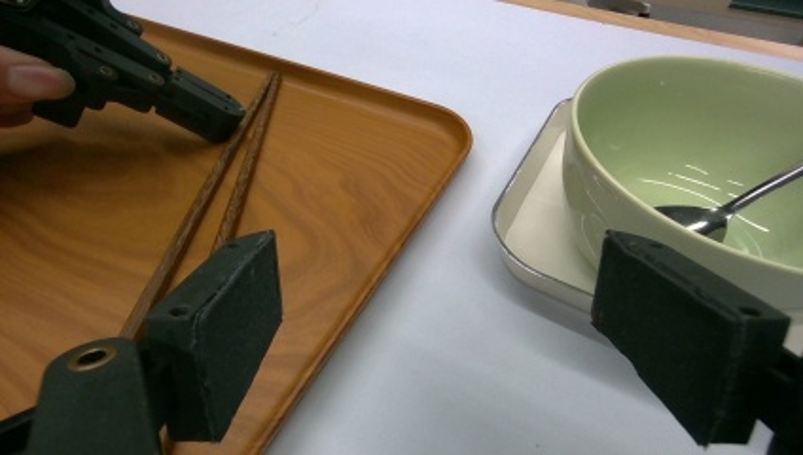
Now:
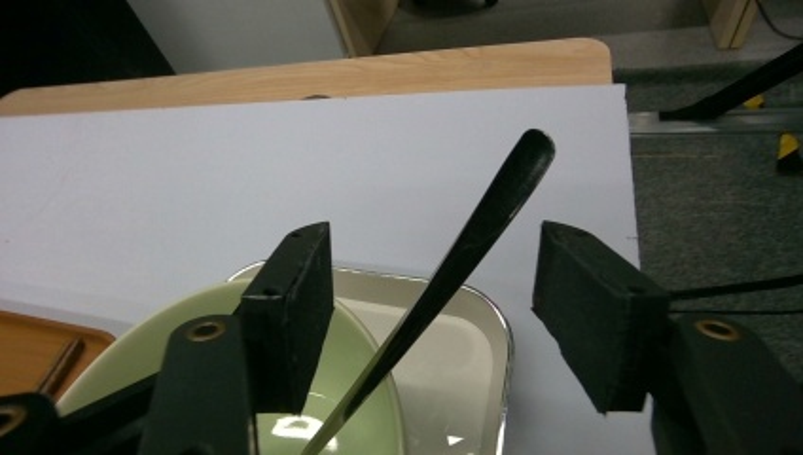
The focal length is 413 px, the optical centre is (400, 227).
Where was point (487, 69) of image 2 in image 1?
[721, 46]
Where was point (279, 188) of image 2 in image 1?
[560, 65]
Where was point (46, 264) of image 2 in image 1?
[329, 57]
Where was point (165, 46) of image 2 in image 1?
out of view
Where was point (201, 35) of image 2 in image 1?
out of view
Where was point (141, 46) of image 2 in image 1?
out of view
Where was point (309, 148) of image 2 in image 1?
[580, 47]
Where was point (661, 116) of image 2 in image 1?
hidden
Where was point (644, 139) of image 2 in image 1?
hidden
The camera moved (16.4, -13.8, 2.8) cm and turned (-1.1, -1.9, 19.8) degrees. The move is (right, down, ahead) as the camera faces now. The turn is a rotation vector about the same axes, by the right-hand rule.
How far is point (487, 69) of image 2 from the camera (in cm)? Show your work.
In image 1: (721, 46)
Lens distortion: small
Corrected for the turn = (721, 46) rotated by (1.1, 1.9, -19.8) degrees = (662, -72)
Parallax in x = 662 - 487 = 175 px
Pixels from centre = 662 - 400 = 262 px
Depth = (focal length * move right - pixels from centre * move ahead) / parallax = (413 * 16.4 - 262 * 2.8) / 175 = (6773.2 - 733.6) / 175 = 6039.6 / 175 = 34.5 cm
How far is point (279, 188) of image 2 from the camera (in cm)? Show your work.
In image 1: (560, 65)
Lens distortion: small
Corrected for the turn = (560, 65) rotated by (1.1, 1.9, -19.8) degrees = (510, 6)
Parallax in x = 510 - 279 = 231 px
Pixels from centre = 510 - 400 = 110 px
Depth = (focal length * move right - pixels from centre * move ahead) / parallax = (413 * 16.4 - 110 * 2.8) / 231 = (6773.2 - 308) / 231 = 6465.2 / 231 = 28.0 cm
